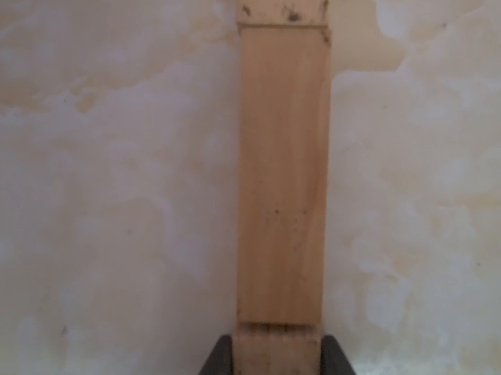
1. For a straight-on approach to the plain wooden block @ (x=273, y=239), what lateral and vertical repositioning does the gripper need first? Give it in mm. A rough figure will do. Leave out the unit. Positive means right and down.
(-1, -41)
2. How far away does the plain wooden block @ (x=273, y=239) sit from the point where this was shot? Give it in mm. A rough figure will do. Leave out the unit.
76
